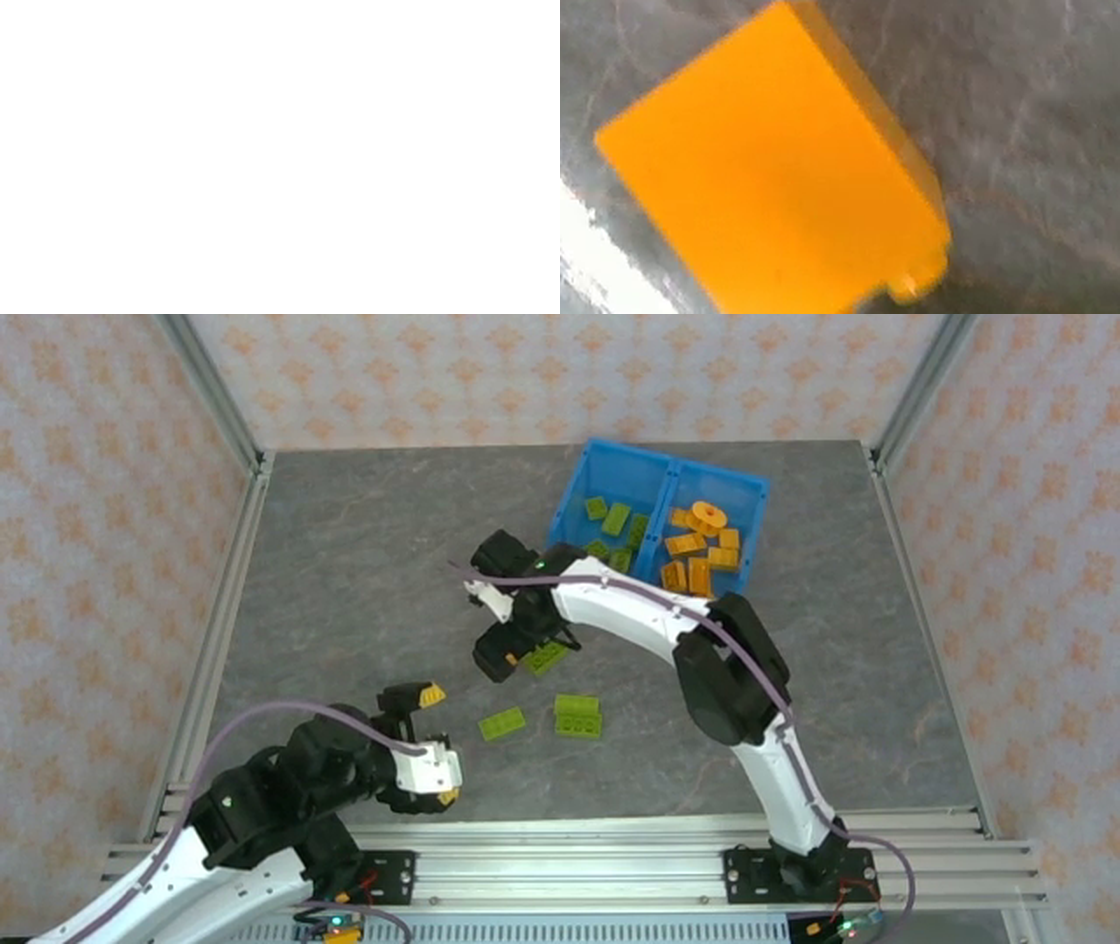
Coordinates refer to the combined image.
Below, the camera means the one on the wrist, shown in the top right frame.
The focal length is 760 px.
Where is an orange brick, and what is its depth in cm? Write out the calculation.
Pixel: (776, 191)
Edge pixels: (694, 58), (868, 298)
Span in pixels = √((868 - 694)² + (298 - 58)²) = 296 px
Physical span ≈ 3.9 cm
Distance from the camera = focal length × physical span / span in pixels = 760 × 3.9 / 296 = 10.0 cm
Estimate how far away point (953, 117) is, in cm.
12.7
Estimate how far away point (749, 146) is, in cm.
9.9
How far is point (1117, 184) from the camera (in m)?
0.127
